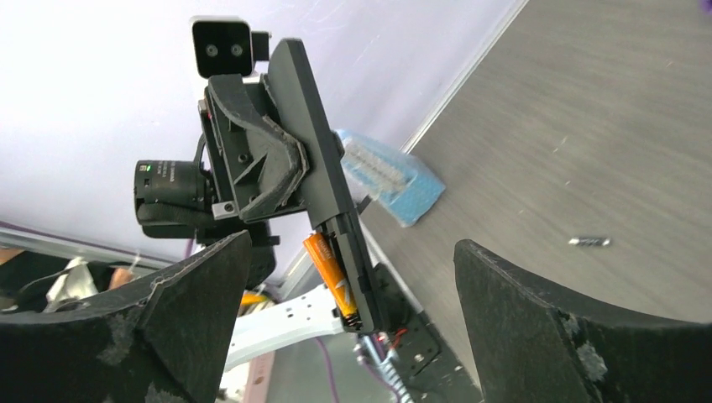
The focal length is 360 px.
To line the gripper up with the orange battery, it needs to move 1 cm left.
